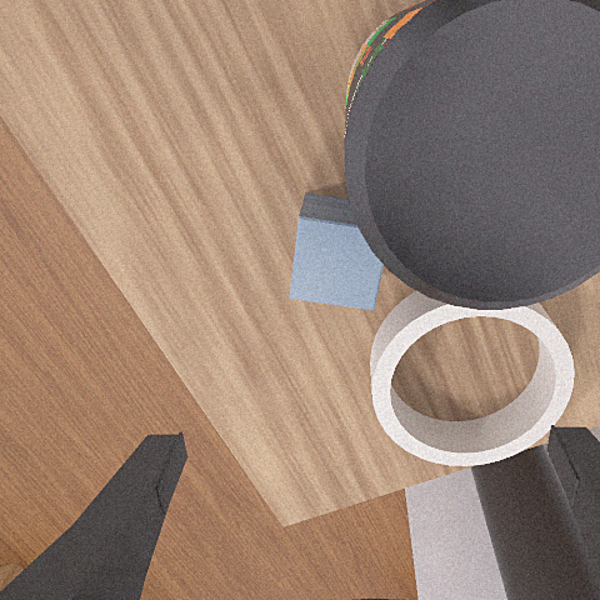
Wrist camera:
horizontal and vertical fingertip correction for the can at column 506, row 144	26 millimeters to the right, 69 millimeters up
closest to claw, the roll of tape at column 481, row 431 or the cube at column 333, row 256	the cube
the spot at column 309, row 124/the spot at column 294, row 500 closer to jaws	the spot at column 309, row 124
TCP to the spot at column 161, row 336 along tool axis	123 millimeters
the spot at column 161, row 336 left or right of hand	left
